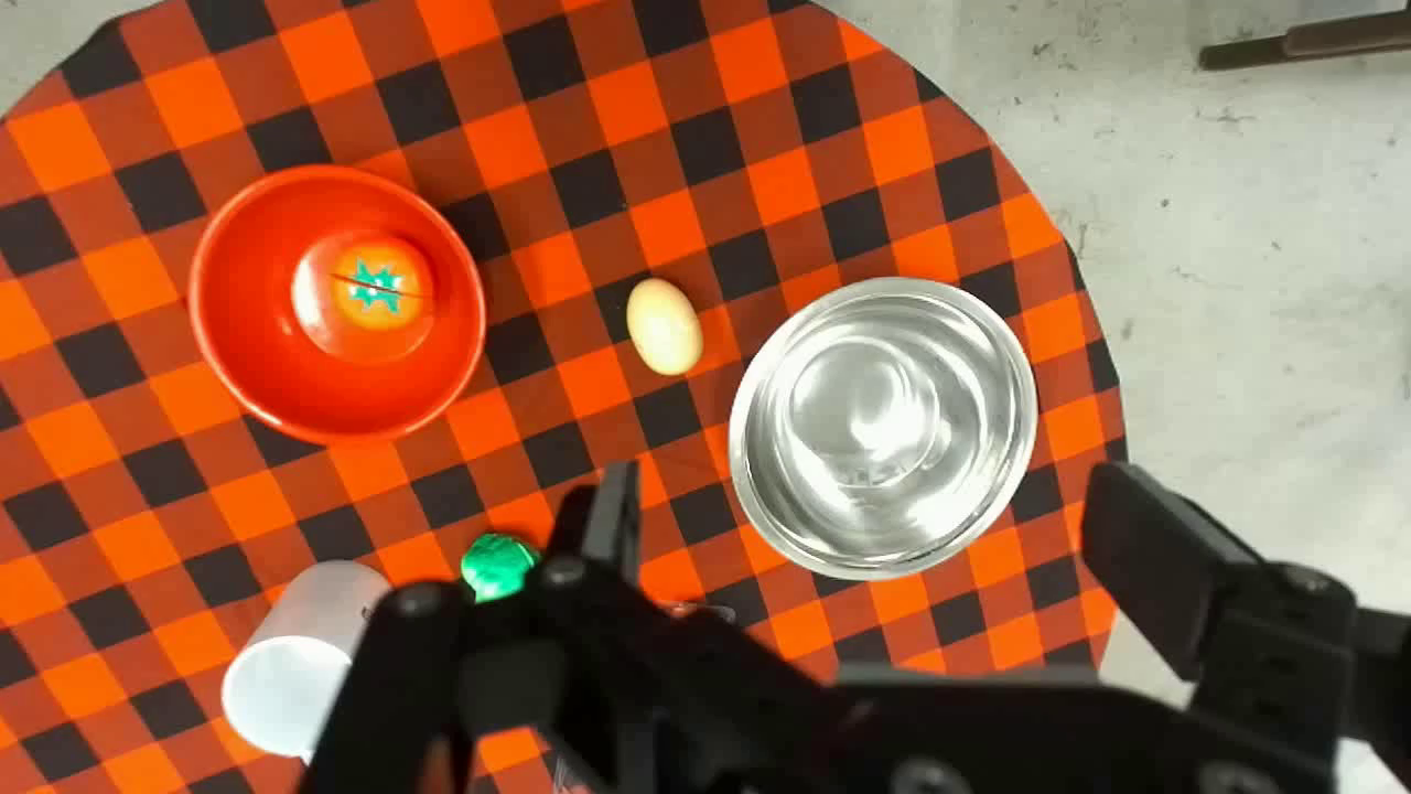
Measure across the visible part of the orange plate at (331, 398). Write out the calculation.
Actual size ≈ 16.0 cm
Opposite edges: (324, 166), (350, 440)
Size in the image = √((350 − 324)² + (440 − 166)²) = 275 px
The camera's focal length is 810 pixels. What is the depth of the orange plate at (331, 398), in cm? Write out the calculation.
Distance from the camera = focal length × actual size / size in the image = 810 × 16.0 / 275 = 47.1 cm
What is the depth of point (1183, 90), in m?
1.16
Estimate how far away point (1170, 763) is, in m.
0.08
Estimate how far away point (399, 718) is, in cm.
8.7
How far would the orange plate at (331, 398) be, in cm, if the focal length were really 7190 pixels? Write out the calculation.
Distance from the camera = focal length × actual size / size in the image = 7190 × 16.0 / 275 = 418.3 cm
